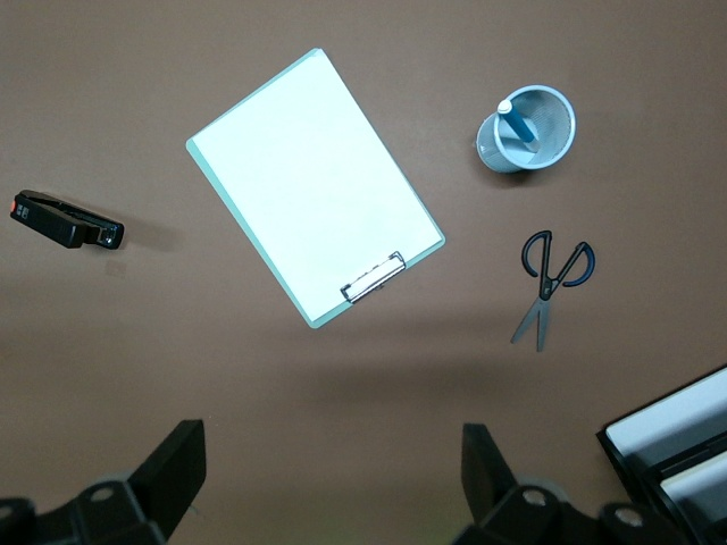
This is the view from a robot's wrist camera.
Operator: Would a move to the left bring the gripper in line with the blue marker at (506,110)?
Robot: No
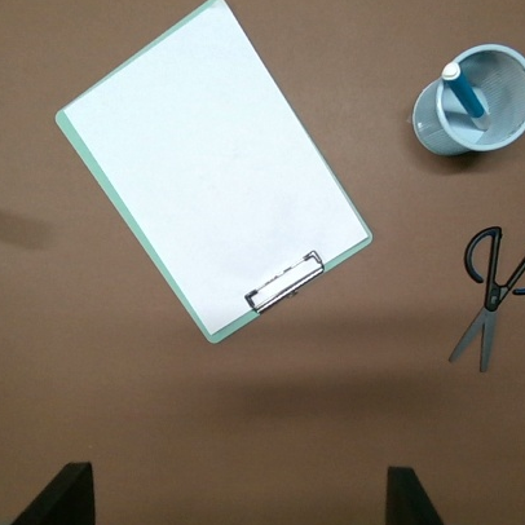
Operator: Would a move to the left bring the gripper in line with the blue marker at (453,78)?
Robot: No
